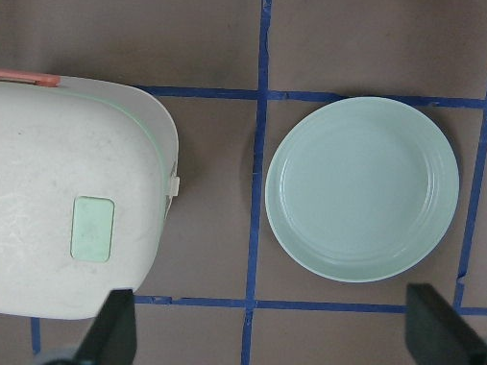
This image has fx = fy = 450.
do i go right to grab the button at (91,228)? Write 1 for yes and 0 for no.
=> 0
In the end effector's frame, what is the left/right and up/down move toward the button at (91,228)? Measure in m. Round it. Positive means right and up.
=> (-0.11, -0.02)
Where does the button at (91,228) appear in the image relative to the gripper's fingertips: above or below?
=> above
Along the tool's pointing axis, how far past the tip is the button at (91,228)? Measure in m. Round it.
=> 0.14
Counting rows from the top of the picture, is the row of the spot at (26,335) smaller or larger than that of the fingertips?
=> larger
